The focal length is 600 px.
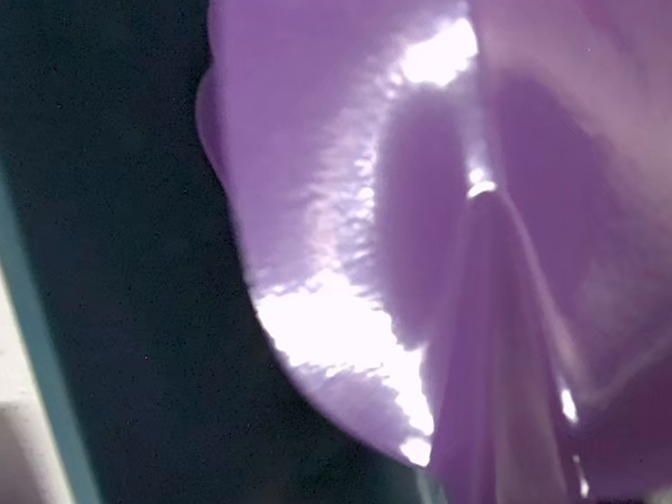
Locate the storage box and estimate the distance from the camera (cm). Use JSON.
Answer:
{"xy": [62, 153], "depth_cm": 9.4}

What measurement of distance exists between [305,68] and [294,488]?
0.07 meters

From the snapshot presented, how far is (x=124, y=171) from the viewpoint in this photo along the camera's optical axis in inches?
3.96

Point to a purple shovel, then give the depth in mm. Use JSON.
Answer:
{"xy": [481, 153], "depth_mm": 72}

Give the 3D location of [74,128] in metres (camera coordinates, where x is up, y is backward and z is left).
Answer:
(0.015, -0.095, 0.034)

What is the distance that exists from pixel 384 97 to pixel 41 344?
0.05m

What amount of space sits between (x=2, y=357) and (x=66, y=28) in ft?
0.45

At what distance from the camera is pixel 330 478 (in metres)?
0.13

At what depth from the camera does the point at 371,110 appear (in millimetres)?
76

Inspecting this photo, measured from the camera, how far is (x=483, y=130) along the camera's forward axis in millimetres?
71

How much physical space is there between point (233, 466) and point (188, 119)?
0.180 ft

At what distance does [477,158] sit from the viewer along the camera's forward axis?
2.84 inches

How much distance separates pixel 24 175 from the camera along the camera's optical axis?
0.295ft

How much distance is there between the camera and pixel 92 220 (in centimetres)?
9.5

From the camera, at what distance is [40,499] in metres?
0.21

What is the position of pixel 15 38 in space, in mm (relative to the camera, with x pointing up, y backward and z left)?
(24, -90, 38)
